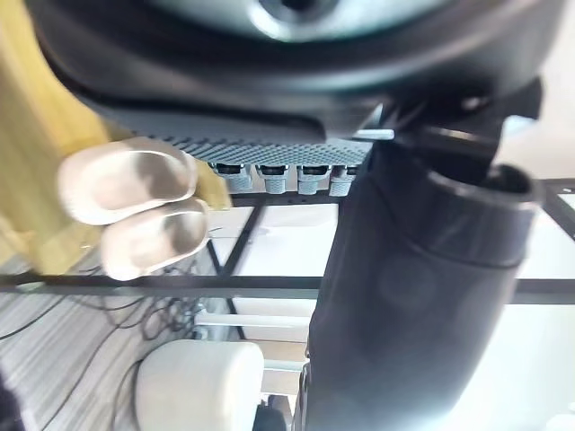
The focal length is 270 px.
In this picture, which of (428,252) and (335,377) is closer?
(428,252)

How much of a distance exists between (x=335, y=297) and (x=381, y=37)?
5.7cm

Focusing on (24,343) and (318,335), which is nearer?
(318,335)

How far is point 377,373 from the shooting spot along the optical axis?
0.214 ft

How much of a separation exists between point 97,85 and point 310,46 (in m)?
0.042

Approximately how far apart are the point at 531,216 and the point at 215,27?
6.7cm

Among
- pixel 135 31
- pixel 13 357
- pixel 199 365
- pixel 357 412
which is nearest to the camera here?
pixel 135 31

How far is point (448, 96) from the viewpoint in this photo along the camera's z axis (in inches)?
1.97

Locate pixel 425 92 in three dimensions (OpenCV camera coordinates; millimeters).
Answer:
(24, -26, 50)

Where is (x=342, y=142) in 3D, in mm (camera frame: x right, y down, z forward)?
(11, -21, 65)

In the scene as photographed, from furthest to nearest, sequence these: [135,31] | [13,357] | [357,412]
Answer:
[13,357], [357,412], [135,31]

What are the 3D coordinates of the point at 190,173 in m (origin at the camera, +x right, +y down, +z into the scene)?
(-0.177, -0.092, 0.442)

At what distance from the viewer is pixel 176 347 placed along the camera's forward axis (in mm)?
1076

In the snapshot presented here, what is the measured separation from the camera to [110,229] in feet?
1.238

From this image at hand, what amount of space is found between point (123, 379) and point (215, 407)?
1.242 ft

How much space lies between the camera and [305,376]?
94 mm

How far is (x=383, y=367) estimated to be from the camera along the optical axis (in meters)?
0.064

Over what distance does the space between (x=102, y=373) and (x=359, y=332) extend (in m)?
1.170

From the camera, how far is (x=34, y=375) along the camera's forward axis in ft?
2.211

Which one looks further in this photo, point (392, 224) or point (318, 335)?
point (318, 335)

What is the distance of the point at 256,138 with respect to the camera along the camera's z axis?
2.60 inches

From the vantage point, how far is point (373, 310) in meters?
0.062

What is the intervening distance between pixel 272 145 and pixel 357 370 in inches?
2.46
